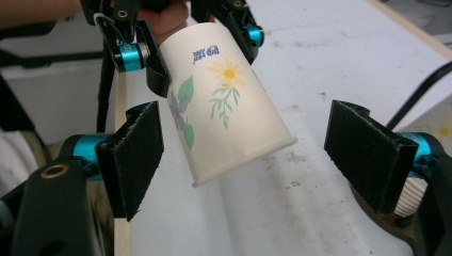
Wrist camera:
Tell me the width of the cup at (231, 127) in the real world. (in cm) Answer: I'd say 5.2 centimetres.
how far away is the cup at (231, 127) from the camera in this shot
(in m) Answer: It's about 0.116 metres away.
